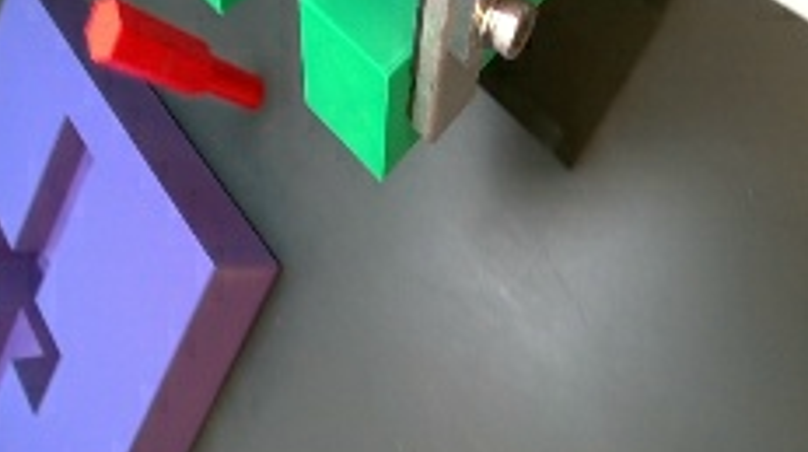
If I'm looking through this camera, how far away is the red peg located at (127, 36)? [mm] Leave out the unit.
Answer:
229
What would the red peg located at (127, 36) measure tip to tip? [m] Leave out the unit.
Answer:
0.097
